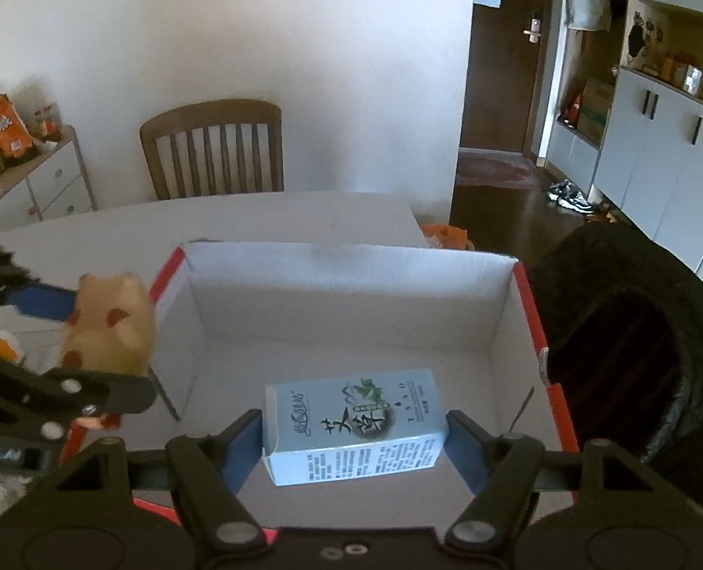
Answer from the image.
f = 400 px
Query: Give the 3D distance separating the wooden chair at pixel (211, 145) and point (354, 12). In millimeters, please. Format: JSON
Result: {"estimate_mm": 598}
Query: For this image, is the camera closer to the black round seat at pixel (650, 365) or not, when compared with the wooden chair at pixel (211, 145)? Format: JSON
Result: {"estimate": true}
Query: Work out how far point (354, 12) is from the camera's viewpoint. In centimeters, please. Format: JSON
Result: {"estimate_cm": 96}
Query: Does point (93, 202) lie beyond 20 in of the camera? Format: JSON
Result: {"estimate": true}
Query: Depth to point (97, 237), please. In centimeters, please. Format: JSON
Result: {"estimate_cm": 55}
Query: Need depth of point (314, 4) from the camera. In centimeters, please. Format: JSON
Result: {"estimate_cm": 93}
